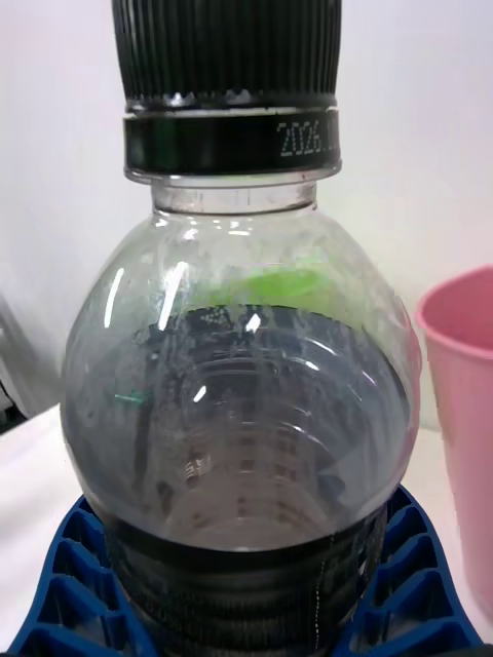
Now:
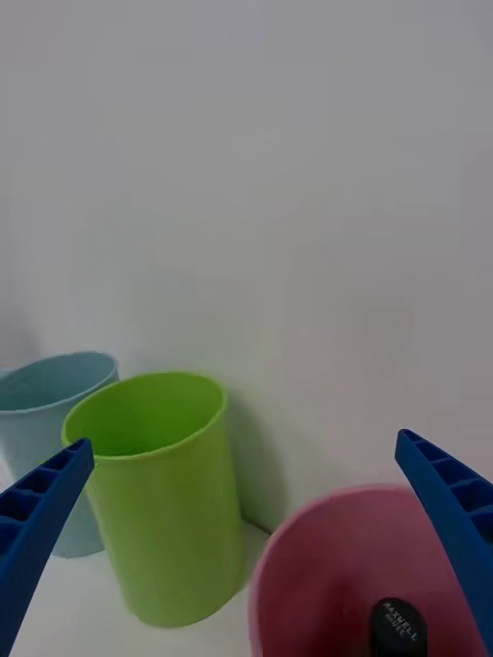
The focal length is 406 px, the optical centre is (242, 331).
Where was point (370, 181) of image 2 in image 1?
out of view
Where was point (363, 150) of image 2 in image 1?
out of view
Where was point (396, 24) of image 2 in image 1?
out of view
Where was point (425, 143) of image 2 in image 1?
out of view
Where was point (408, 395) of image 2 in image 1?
out of view
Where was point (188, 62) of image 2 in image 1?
out of view
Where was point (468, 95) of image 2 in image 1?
out of view
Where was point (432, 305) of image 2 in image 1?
out of view
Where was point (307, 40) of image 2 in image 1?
out of view
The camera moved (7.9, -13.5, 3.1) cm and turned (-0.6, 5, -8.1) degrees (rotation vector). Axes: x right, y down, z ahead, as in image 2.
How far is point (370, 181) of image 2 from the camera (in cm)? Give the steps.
Match in image 1: out of view, so can't triangulate
Estimated depth ≈ 28.4 cm
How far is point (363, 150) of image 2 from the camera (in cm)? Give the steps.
Match in image 1: out of view, so can't triangulate
Estimated depth ≈ 28.2 cm
